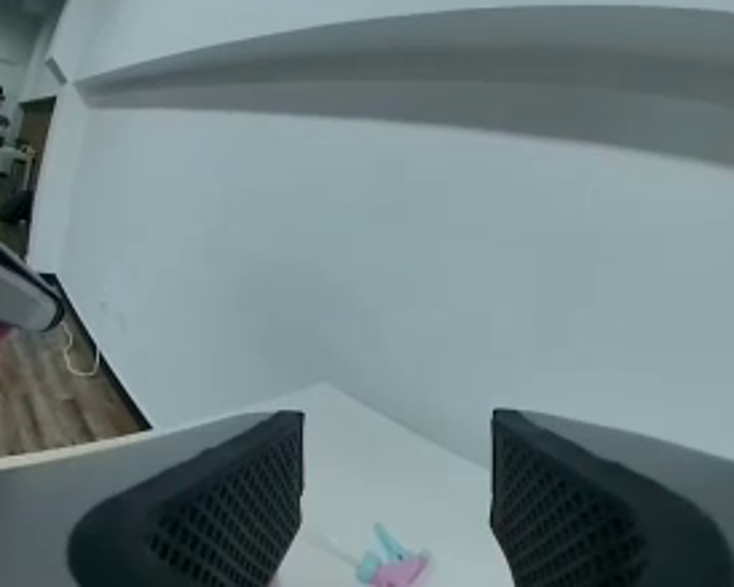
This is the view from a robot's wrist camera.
Query: Is the spot at (462, 513) in excess of 75 centimetres from the lens? (Y/N)
Result: N
Query: the depth at the spot at (175, 293)? Roughly is fine.
Result: 141 centimetres from the camera.
Query: Guess how far the spot at (432, 12) is from the lens. Roughly is fine.
Result: 56 centimetres from the camera.
Query: Tell me the distance from the viewpoint to the spot at (84, 427). Roughly is fine.
Result: 153 centimetres from the camera.
